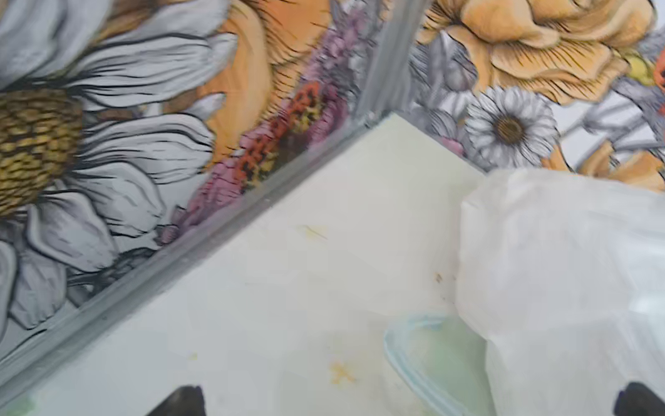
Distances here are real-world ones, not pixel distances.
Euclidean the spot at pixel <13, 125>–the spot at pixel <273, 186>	267 mm.
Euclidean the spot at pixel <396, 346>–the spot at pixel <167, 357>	178 mm.
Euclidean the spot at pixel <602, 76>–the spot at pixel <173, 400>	525 mm.
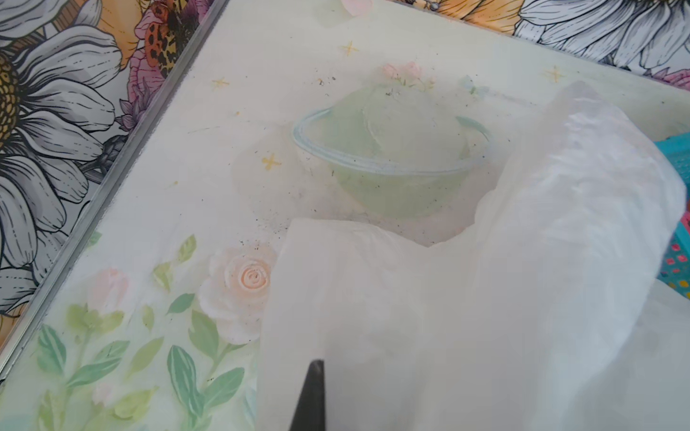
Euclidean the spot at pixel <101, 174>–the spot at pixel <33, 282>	135 mm.
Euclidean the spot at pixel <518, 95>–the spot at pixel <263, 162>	392 mm.
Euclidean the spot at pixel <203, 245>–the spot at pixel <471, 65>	458 mm.
